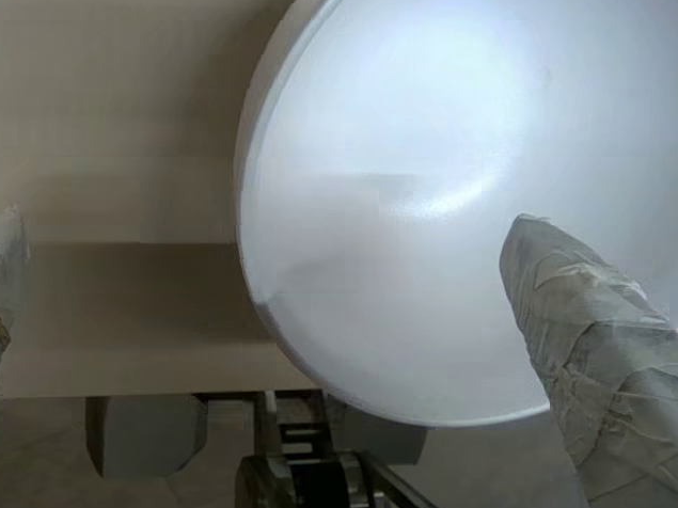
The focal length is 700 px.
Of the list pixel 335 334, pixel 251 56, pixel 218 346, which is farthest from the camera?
pixel 218 346

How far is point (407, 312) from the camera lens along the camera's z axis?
17.9cm

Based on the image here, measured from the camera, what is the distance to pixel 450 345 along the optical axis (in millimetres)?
178

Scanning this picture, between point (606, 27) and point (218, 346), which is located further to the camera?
point (218, 346)

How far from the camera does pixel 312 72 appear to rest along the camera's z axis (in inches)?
6.50

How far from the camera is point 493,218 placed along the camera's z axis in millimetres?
194

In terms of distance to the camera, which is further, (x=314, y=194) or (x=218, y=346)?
(x=218, y=346)

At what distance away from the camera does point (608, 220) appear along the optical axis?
0.601 feet

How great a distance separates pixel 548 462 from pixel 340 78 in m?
1.690

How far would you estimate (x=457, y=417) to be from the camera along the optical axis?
16.0cm

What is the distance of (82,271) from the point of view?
0.639 ft

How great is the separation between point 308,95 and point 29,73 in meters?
0.071

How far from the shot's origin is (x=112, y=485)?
141.6cm

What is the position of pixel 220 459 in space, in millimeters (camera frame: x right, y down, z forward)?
(-257, 443, 1466)

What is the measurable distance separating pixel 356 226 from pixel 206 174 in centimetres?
4.6

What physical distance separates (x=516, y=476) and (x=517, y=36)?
5.393ft

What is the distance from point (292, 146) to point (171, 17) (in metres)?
0.046

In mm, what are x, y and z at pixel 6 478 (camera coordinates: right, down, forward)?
(-688, 469, 1333)

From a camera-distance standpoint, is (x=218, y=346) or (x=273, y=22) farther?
(x=218, y=346)

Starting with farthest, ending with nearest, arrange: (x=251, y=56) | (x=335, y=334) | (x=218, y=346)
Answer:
1. (x=218, y=346)
2. (x=251, y=56)
3. (x=335, y=334)

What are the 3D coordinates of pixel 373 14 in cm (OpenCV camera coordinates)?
(0.7, -5.5, 16.5)

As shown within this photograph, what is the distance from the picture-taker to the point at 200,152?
0.191 m

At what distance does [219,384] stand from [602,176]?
12.4cm
